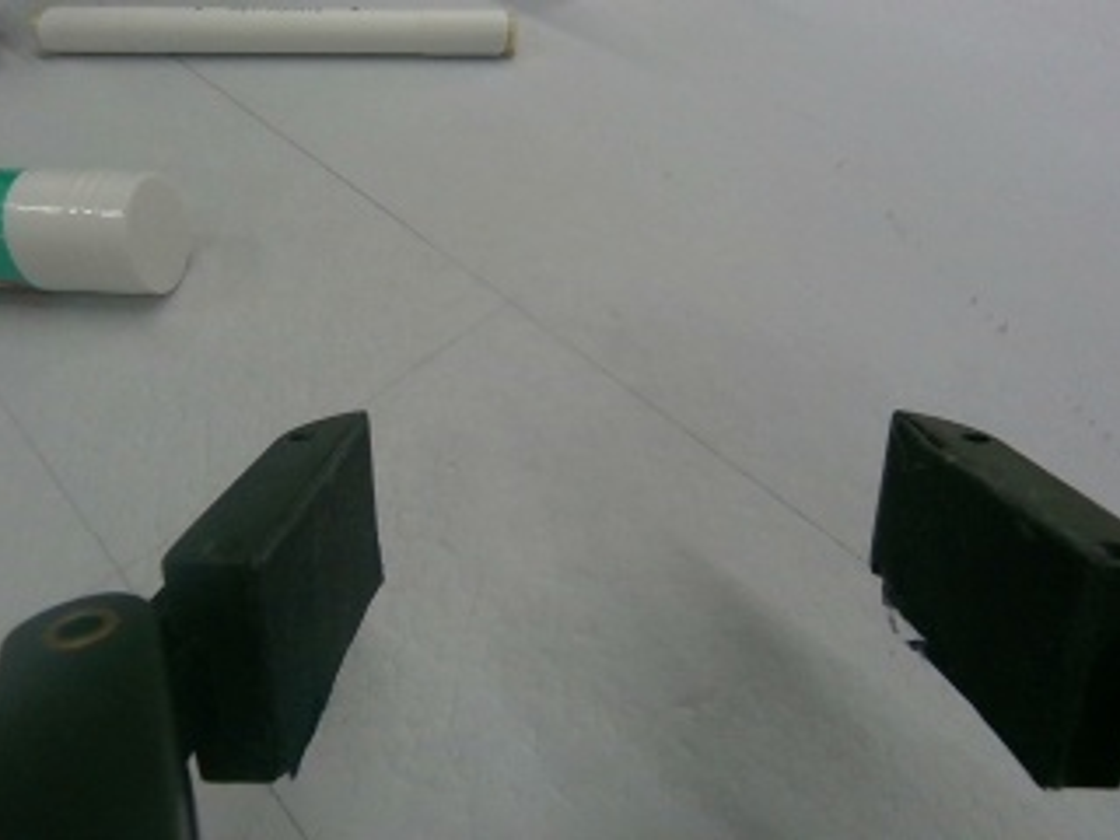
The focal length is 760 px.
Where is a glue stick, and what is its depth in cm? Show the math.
Position in the image: (57, 232)
Edge pixels: (3, 286), (5, 174)
Size in pixels = sqrt((5 - 3)**2 + (286 - 174)**2) = 112 px
Actual size ~ 2.3 cm
Distance = focal length * actual size / size in pixels = 760 * 2.3 / 112 = 15.6 cm
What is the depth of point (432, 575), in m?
0.129
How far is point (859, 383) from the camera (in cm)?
15.6
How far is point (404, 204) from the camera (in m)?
0.189
